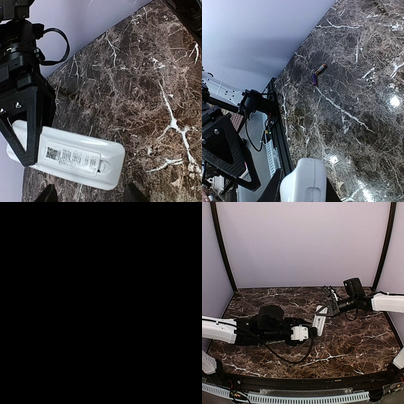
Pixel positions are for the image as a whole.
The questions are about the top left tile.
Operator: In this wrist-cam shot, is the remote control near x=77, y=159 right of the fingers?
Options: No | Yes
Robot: No
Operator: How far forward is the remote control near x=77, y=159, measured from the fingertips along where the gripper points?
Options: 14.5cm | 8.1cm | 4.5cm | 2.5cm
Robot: 4.5cm
